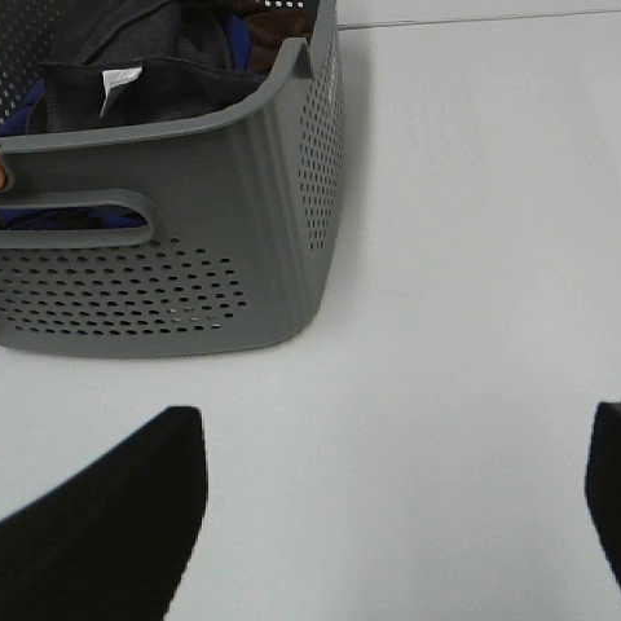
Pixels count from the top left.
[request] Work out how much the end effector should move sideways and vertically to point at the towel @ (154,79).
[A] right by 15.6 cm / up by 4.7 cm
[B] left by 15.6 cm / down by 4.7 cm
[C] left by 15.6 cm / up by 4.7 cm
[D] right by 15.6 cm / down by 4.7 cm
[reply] [C]
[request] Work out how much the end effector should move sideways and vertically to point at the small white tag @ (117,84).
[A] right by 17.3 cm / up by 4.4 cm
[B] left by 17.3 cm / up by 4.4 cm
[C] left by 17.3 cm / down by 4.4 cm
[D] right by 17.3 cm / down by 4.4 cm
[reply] [B]
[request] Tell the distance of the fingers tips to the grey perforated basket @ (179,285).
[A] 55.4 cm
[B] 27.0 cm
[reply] [B]
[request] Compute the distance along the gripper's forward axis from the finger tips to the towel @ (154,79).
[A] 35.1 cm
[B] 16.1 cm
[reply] [A]
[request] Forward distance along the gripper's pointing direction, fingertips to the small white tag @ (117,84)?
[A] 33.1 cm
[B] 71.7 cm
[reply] [A]
